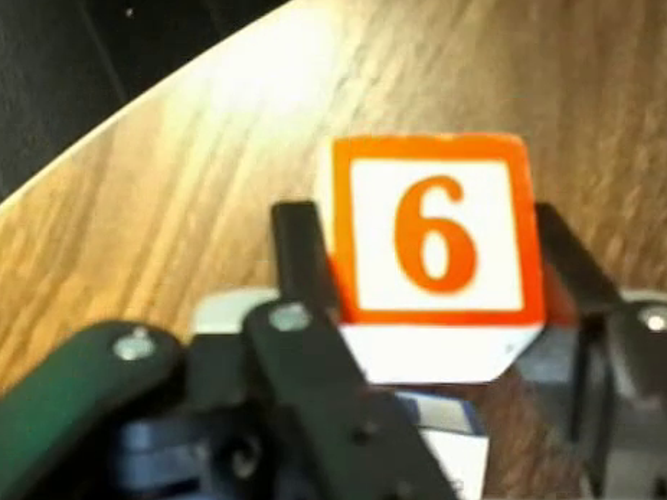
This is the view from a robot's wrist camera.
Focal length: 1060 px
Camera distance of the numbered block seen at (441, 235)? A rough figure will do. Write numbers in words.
fifteen centimetres
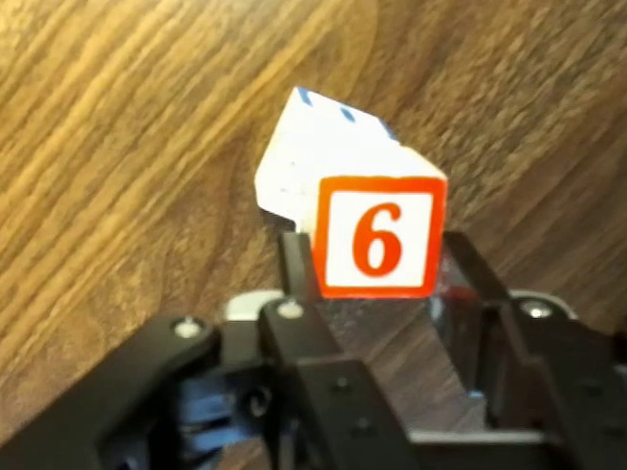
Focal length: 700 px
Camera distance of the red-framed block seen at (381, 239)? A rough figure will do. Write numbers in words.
sixteen centimetres
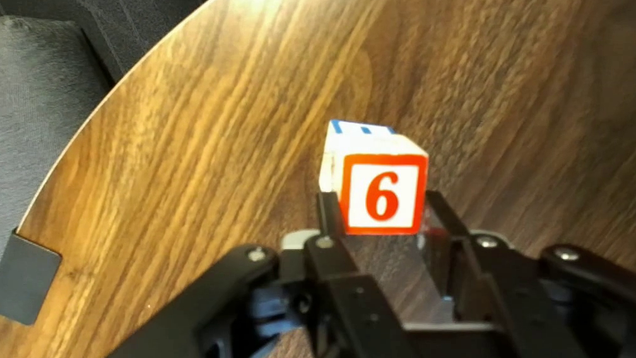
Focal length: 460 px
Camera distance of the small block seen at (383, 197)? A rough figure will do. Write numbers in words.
sixteen centimetres
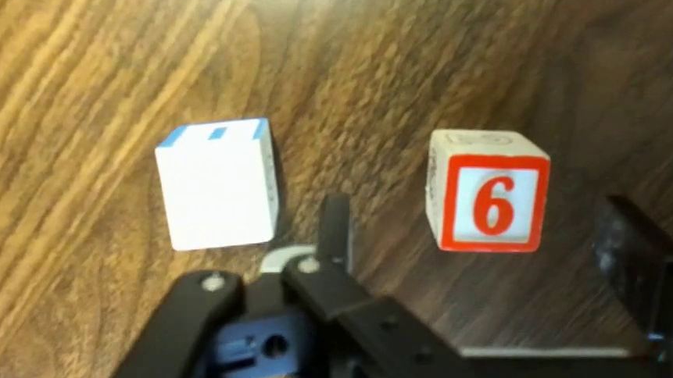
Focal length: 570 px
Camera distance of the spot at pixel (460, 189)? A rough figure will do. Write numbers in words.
sixteen centimetres
